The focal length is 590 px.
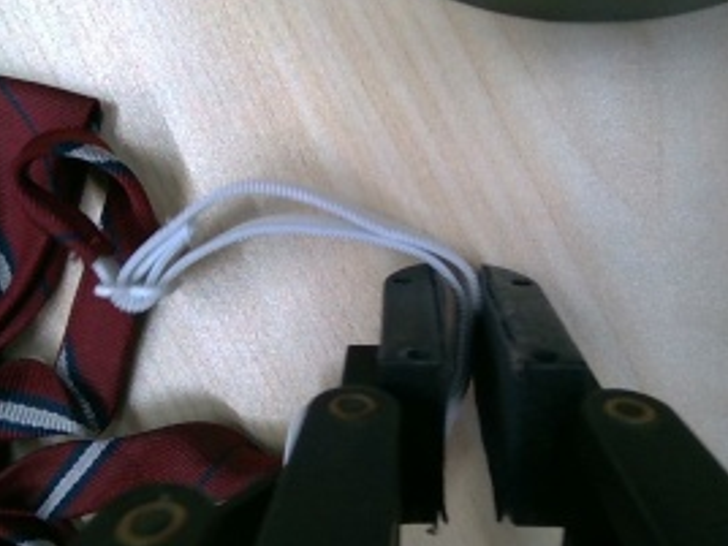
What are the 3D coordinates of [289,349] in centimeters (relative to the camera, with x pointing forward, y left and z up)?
(11.3, 1.4, -1.4)

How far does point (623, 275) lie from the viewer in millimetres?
108

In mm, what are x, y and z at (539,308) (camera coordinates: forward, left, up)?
(79, -24, -5)

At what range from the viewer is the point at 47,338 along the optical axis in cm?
11.5

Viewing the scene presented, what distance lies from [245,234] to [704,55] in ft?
0.287

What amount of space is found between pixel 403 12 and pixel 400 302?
53 millimetres

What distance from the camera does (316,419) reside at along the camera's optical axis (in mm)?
66

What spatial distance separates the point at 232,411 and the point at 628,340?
7.7 centimetres

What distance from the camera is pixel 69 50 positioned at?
0.348 feet

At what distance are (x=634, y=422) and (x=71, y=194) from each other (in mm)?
97

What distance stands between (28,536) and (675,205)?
13.4 centimetres

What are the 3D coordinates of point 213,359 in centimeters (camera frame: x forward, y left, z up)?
(11.5, 2.9, -1.7)

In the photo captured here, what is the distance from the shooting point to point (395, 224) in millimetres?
106

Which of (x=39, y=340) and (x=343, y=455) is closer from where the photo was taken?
(x=343, y=455)

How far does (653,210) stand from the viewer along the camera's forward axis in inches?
4.15

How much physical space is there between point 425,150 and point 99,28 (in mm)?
61

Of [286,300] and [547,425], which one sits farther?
[286,300]

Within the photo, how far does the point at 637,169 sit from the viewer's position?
4.11 inches

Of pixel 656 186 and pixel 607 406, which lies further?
pixel 656 186

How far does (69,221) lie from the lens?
9.8 cm

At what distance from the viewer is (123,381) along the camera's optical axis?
4.54 inches
